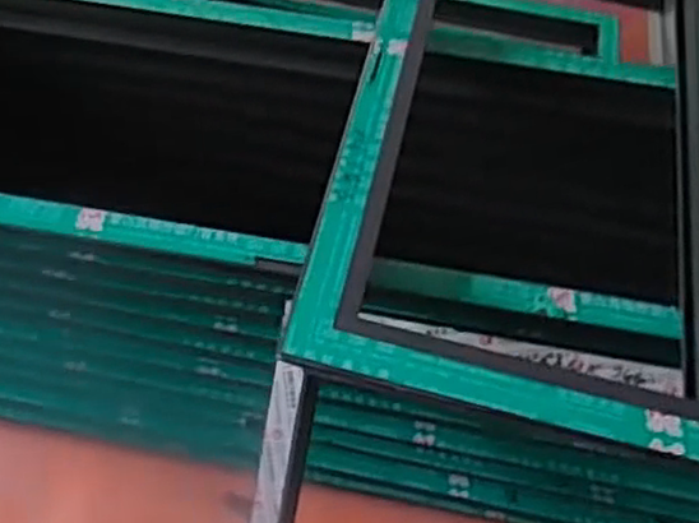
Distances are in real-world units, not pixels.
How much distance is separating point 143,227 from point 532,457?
715mm

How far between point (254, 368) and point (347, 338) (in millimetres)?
447

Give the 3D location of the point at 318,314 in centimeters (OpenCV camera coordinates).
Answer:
(-3.3, 5.5, 90.1)

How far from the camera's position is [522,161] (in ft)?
5.522

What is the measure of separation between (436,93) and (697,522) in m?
0.861

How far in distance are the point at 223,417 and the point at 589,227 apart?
2.467 ft

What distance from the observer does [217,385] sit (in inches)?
53.19

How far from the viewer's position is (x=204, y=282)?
3.643 feet

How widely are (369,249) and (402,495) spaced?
698 mm

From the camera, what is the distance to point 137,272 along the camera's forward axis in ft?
3.590

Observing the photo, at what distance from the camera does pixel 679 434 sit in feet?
2.876

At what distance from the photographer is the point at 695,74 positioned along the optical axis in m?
1.279

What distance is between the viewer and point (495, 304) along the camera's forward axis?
1.047 metres

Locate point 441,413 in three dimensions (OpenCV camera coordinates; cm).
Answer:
(13.6, 23.1, 133.7)

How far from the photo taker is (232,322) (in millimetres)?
1212

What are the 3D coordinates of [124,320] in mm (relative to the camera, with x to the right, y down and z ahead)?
(-330, 87, 1250)

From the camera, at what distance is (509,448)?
138.0 cm

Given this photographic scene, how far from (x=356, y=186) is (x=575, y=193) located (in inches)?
29.79
